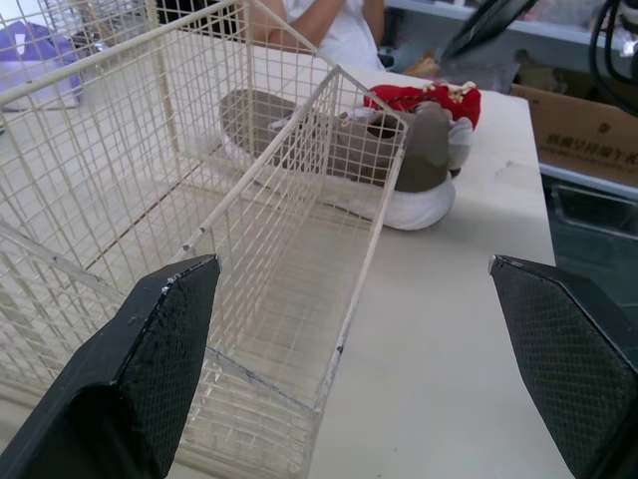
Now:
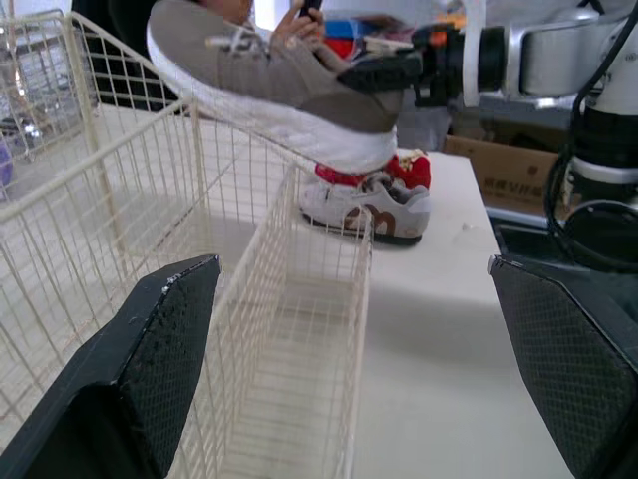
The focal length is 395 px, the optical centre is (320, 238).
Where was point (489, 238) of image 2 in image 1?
[535, 179]
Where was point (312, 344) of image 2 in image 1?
[340, 250]
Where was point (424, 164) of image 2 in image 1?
[475, 96]
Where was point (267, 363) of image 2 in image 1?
[297, 260]
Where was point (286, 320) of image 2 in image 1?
[318, 228]
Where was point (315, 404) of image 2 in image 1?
[336, 298]
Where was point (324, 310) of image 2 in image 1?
[355, 223]
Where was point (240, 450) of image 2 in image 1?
[265, 323]
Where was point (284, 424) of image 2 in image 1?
[306, 309]
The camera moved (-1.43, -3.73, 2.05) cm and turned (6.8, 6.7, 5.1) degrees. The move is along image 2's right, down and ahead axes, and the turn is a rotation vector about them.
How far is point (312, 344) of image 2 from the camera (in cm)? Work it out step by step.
Same point in image 1: (340, 250)
Lens distortion: small
Without the rotation = (340, 250) rotated by (-6.8, -6.7, -5.1) degrees = (297, 298)
Shift in y = 298 - 344 = -46 px
Pixels from centre = 298 - 238 = 60 px
Depth = (focal length * move down - pixels from centre * move ahead) / shift = (395 * (-3.73) - 60 * 2.05) / (-46) = (-1473.35 - 123) / (-46) = -1596.35 / (-46) = 34.7 cm
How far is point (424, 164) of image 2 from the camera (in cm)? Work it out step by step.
Same point in image 1: (475, 96)
Lens distortion: small
Without the rotation = (475, 96) rotated by (-6.8, -6.7, -5.1) degrees = (409, 141)
Shift in y = 141 - 164 = -23 px
Pixels from centre = 141 - 238 = -97 px
Depth = (focal length * move down - pixels from centre * move ahead) / shift = (395 * (-3.73) - (-97) * 2.05) / (-23) = (-1473.35 - (-198.85)) / (-23) = -1274.5 / (-23) = 55.4 cm
